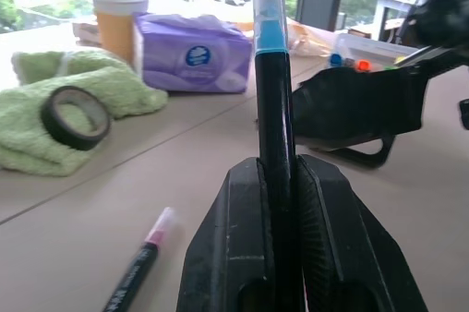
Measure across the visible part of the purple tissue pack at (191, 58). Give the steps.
Physical span ≈ 7.6 cm
Edge pixels: (191, 90), (193, 18)
Span in the image = √((193 − 191)² + (90 − 18)²) = 72 px
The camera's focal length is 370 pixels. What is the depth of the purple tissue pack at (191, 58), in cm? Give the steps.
Distance = focal length × physical span / span in the image = 370 × 7.6 / 72 = 39.1 cm
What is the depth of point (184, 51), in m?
0.358
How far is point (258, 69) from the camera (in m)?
0.105
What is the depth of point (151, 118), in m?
0.348
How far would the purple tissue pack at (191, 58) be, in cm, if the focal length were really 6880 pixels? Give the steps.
Distance = focal length × physical span / span in the image = 6880 × 7.6 / 72 = 726.2 cm
